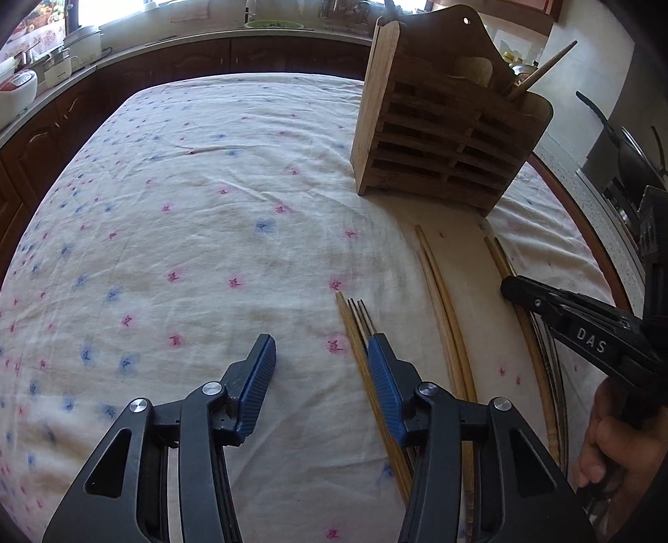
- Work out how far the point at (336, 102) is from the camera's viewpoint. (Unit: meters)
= 0.314
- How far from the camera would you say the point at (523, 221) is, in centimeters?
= 24.1
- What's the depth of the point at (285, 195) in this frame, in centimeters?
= 18.4
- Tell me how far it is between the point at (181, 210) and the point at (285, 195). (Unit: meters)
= 0.077
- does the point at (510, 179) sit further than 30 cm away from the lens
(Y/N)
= N
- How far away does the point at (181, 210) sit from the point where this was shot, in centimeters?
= 15.9
